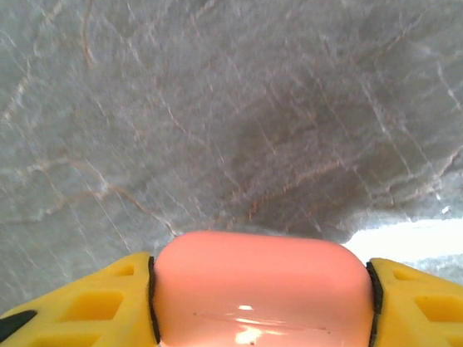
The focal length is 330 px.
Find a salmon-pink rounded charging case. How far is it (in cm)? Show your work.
Position in the image: (237, 293)
Edges: (155, 293), (371, 293)
Size in pixels = 371 − 155 = 216 px
Physical size ≈ 5.1 cm
Depth = focal length × physical size ÷ size in pixels = 330 × 5.1 ÷ 216 = 7.8 cm
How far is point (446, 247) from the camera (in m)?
0.111
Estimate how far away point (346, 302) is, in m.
0.074
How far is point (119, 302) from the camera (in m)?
0.069
